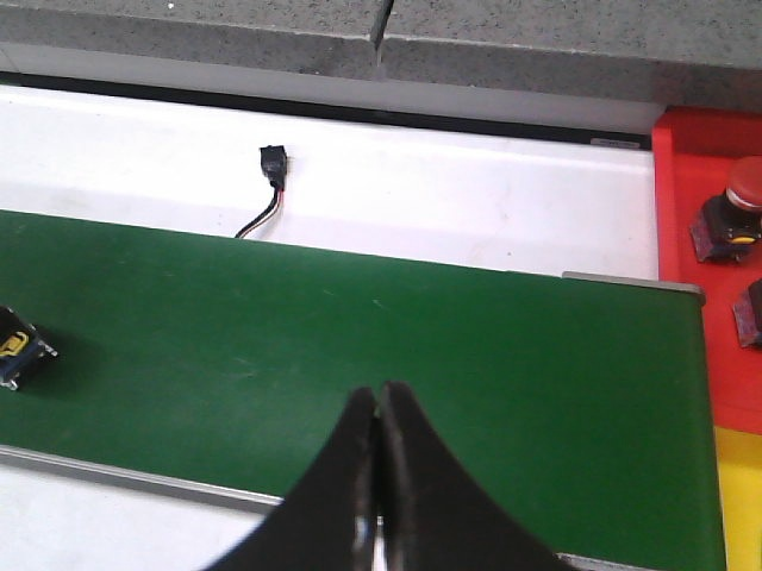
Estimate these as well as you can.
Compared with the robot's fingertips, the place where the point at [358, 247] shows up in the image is higher.
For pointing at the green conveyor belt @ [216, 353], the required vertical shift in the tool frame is down.
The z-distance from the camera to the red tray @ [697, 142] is 45.6 cm.
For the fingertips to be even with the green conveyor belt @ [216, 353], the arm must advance 19.8 cm.
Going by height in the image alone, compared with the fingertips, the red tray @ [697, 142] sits higher.
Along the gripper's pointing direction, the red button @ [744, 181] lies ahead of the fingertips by 26.1 cm.
